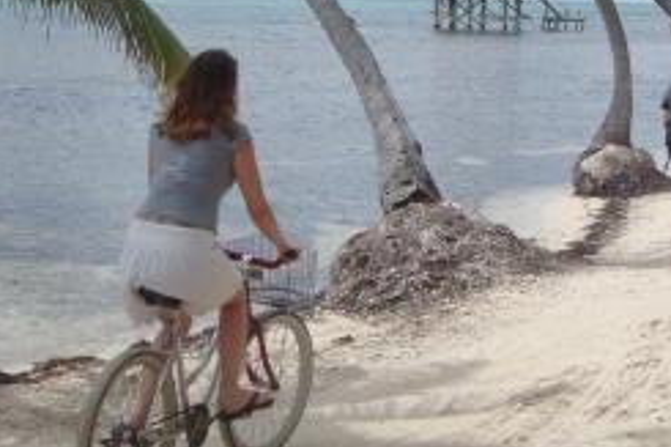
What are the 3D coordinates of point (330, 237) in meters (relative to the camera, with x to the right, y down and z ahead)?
(-0.07, 0.18, 20.30)

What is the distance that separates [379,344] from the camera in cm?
1025

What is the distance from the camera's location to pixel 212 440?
280 inches

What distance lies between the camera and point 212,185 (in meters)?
5.67

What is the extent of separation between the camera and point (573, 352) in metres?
8.86

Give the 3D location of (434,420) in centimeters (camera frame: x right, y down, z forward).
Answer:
(49, 98, 748)

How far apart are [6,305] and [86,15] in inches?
313

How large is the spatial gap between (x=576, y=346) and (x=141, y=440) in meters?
4.06

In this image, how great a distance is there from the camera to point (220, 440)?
7048 millimetres

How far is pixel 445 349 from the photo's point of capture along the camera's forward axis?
9829 millimetres

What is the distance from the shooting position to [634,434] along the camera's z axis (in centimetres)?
653

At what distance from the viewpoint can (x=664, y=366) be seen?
25.8ft

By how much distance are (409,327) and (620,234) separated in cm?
613

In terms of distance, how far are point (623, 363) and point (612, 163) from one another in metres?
13.8

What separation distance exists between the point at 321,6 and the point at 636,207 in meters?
5.76

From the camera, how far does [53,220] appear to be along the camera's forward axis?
22446 mm

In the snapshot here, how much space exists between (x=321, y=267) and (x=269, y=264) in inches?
466

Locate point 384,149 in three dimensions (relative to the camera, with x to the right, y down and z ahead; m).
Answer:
(0.51, -0.76, 15.26)
